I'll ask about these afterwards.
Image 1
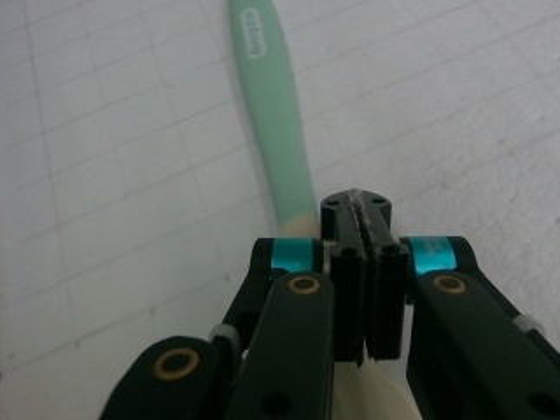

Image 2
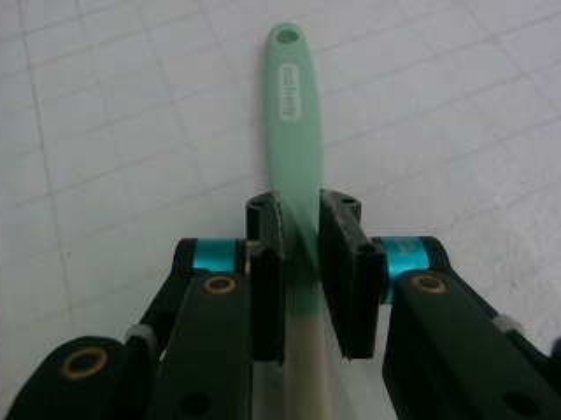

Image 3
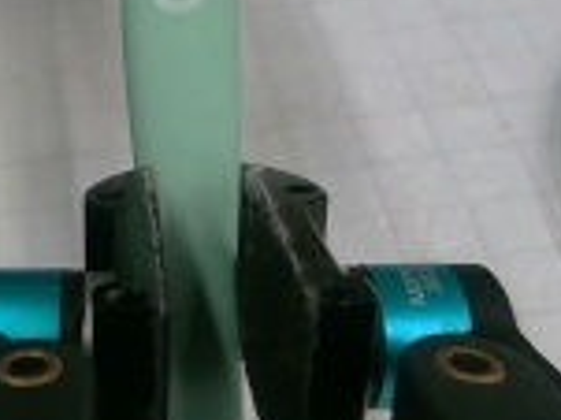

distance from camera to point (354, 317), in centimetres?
Measured from the camera, point (354, 317) is 7.4 cm away.
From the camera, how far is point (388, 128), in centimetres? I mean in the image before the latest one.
Measured from the camera, point (388, 128) is 12.9 cm away.
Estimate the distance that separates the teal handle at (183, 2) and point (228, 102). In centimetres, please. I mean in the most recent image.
As the crow flies, the teal handle at (183, 2) to point (228, 102) is 1.5 cm.
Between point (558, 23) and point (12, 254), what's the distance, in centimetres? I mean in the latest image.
The distance separating point (558, 23) and point (12, 254) is roughly 20.7 cm.
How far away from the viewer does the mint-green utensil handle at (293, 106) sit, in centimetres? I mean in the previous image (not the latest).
The distance between the lens and the mint-green utensil handle at (293, 106) is 11.8 cm.
